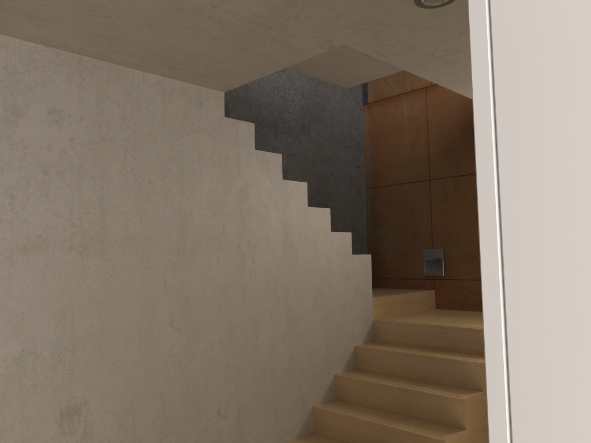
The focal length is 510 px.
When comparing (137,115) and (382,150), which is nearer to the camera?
(137,115)

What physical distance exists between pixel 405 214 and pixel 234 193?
245cm

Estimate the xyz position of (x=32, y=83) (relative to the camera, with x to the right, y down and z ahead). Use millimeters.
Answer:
(-1271, -666, 2475)

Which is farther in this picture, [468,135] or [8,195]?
[468,135]

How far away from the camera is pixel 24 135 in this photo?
243 centimetres

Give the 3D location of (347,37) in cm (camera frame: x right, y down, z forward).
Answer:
(25, -90, 251)

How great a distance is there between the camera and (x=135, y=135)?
2839 millimetres

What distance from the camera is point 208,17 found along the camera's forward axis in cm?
227

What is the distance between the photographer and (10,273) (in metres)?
2.35

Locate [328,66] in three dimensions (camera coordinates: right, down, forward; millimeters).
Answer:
(240, -1120, 3700)

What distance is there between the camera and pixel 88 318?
2591 mm

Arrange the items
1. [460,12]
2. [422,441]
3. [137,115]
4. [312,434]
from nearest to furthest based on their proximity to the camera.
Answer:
[460,12], [137,115], [422,441], [312,434]

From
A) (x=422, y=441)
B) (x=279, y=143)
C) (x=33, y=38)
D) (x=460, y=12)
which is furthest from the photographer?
(x=279, y=143)

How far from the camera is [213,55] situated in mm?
2686

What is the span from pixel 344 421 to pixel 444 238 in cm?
217

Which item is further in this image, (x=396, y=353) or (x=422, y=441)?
(x=396, y=353)

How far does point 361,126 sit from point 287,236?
8.02 feet

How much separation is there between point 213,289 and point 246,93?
6.71ft

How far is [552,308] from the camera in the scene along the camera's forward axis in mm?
435

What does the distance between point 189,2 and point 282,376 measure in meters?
2.42

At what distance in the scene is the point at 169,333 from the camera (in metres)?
2.91

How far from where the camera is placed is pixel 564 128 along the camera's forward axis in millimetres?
433

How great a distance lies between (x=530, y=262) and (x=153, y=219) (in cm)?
263
